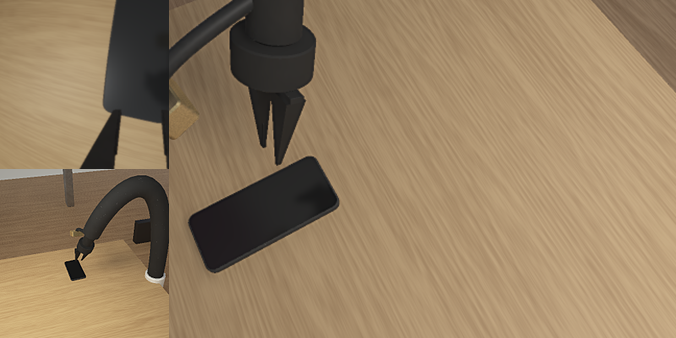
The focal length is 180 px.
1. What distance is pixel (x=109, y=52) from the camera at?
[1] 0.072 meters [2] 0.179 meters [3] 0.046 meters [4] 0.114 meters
[2]
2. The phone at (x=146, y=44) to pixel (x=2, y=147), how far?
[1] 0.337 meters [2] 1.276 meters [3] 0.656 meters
[1]
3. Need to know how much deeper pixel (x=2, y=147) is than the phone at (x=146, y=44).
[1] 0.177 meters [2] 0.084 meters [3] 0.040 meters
[1]
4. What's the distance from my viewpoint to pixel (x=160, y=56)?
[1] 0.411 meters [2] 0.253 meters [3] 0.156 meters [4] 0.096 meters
[3]
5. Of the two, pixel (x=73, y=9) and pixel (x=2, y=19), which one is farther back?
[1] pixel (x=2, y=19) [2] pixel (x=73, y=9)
[1]
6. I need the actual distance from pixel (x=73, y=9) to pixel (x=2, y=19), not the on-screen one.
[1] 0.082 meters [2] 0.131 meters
[2]
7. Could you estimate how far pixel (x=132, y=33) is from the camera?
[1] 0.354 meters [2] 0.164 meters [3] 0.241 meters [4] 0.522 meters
[2]
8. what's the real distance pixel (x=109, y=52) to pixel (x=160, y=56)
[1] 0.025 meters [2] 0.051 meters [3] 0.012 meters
[2]
